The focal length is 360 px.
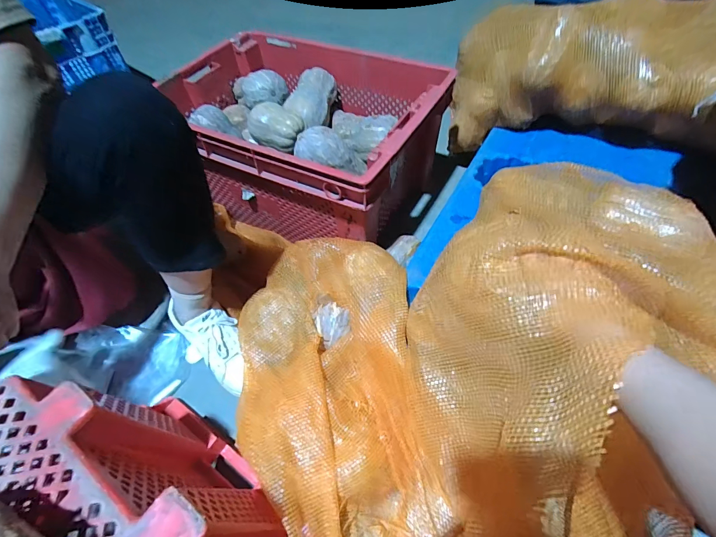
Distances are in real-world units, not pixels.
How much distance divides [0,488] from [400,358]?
1.513 feet

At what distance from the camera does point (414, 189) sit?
0.95 meters

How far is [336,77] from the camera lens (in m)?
0.93

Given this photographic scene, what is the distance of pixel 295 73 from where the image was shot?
987 millimetres

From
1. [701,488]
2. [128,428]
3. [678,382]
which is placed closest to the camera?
[701,488]

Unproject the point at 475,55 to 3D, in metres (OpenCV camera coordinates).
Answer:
(0.297, -0.536, 0.903)

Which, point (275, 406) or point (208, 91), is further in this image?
point (208, 91)

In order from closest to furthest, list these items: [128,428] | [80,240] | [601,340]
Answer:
[601,340]
[128,428]
[80,240]

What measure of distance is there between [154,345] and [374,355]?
49.7cm

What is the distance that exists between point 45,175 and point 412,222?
743mm

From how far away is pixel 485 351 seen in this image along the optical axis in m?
0.43

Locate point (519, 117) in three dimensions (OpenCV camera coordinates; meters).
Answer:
(0.390, -0.366, 0.869)

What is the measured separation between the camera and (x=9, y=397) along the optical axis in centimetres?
38.8

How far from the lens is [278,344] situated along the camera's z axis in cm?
65.5

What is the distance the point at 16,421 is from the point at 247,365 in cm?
32.6

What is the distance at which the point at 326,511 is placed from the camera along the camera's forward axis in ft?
1.64

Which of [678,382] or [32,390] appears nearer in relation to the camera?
[678,382]

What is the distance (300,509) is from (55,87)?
64.5 cm

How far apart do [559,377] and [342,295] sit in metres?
0.41

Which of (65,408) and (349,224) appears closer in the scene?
(65,408)

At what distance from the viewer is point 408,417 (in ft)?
1.94

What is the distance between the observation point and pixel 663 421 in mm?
252

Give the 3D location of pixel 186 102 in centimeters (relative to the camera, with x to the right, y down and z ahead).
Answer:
(-42.5, -41.1, 88.6)
